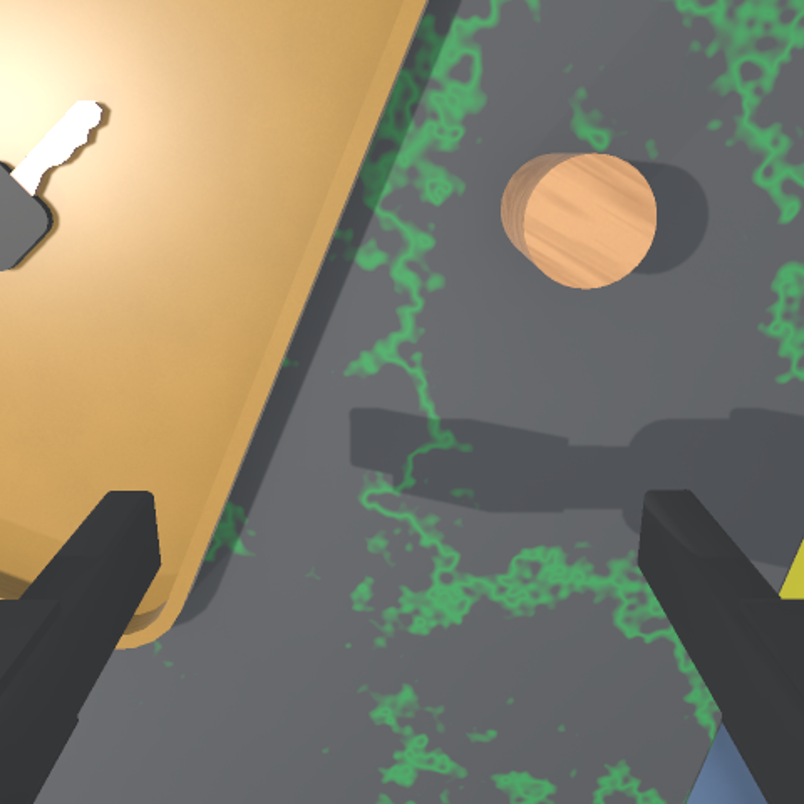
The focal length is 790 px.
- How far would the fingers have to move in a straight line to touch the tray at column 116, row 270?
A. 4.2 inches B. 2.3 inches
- A.
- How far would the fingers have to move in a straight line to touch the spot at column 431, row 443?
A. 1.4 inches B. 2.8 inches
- B.
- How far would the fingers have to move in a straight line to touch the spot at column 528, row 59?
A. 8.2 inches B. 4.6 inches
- B.
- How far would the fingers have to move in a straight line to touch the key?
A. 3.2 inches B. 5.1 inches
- B.
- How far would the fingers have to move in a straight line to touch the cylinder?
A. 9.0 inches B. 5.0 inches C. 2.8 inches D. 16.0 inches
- C.
